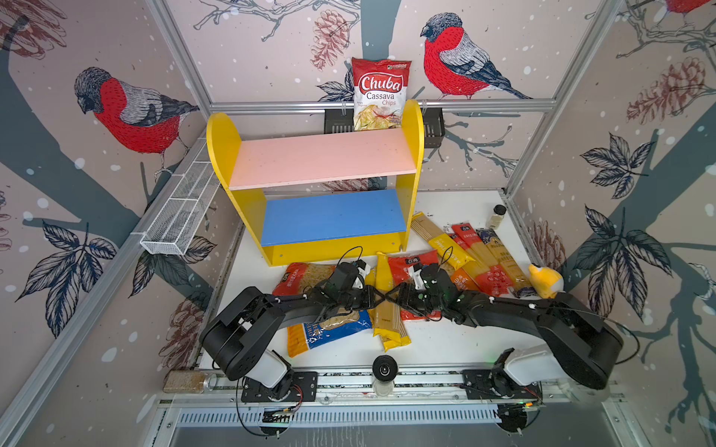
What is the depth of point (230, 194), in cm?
70.6
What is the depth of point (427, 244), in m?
1.023
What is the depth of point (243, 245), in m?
1.075
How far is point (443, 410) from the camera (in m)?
0.710
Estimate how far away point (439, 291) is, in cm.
68.6
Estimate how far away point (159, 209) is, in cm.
69.3
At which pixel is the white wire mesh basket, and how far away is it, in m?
(170, 230), 0.712 m
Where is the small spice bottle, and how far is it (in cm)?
(495, 218), 104.9 cm
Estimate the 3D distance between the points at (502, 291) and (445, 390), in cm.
34.7
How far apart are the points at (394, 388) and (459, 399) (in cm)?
17.4
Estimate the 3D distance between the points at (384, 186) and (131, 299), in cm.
95.5
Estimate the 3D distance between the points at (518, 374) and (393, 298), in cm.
34.3
